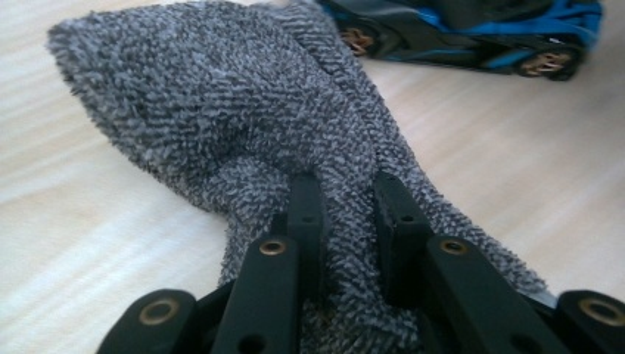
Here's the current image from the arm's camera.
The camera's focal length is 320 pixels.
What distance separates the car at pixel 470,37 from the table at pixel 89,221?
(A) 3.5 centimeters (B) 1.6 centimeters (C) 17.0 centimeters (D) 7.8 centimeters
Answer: C
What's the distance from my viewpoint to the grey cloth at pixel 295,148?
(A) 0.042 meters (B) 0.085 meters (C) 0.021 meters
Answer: B
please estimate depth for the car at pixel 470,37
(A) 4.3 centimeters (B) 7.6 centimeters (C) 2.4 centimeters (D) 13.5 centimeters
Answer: D
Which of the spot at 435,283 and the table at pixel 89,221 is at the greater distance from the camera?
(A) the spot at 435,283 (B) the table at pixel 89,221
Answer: B
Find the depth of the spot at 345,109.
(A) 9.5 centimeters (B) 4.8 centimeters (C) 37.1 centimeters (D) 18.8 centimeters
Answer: A
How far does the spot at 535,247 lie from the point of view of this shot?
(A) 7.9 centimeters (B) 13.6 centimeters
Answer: B
